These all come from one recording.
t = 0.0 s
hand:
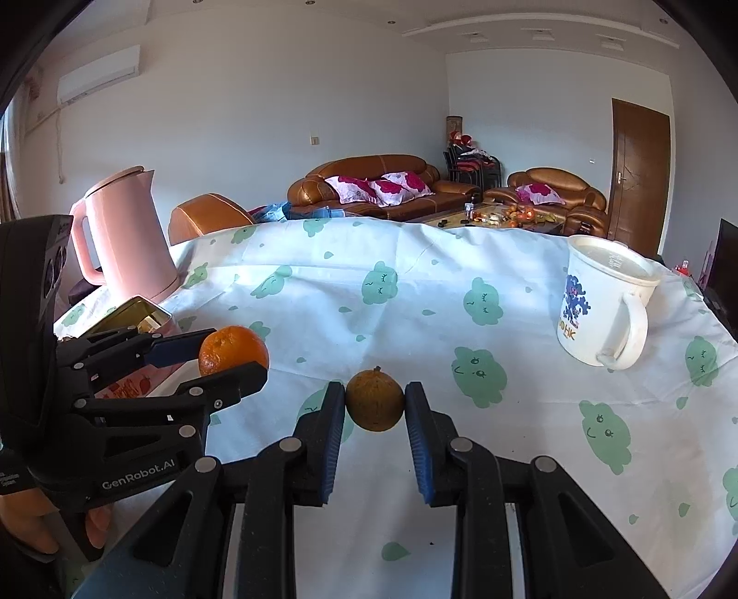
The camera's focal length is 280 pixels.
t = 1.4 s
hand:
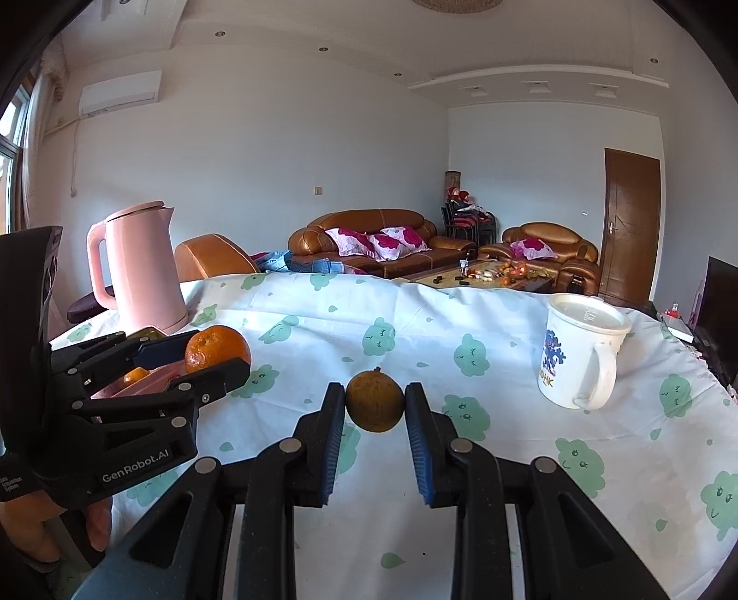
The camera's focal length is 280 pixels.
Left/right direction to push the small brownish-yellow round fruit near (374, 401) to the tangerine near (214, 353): left.
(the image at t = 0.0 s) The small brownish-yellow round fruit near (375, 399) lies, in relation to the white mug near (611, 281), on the left side of it in the image.
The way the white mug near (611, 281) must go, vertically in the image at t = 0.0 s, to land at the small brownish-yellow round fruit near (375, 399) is down.
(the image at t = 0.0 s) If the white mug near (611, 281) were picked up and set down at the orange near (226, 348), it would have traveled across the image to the left.
